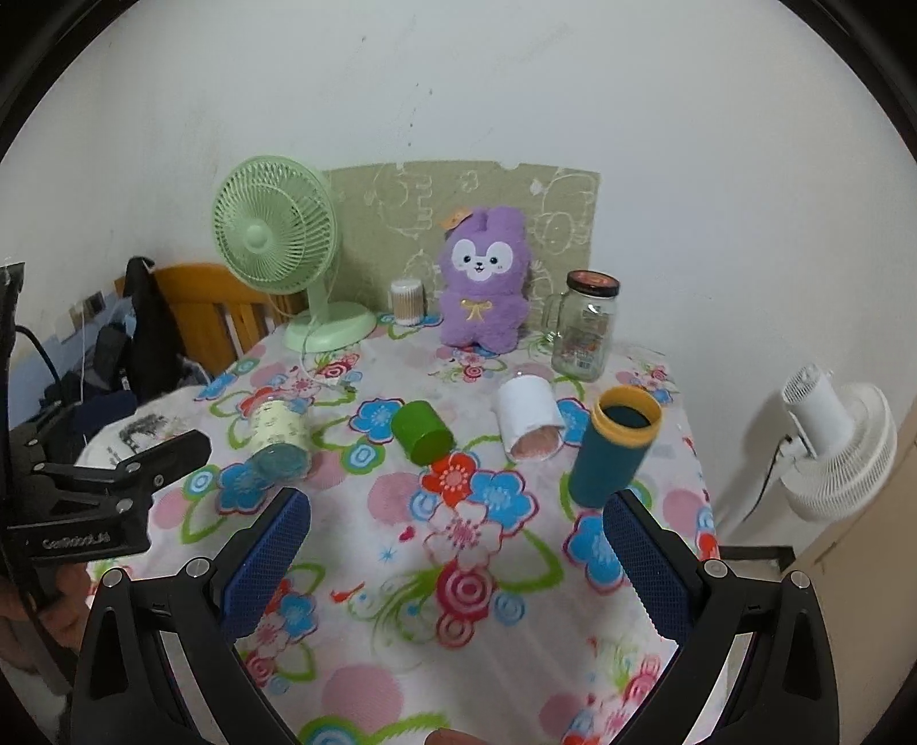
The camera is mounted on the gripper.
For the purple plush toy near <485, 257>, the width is 11.6cm.
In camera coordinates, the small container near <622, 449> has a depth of 24.5cm.
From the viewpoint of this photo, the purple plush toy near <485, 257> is 47.8cm away.
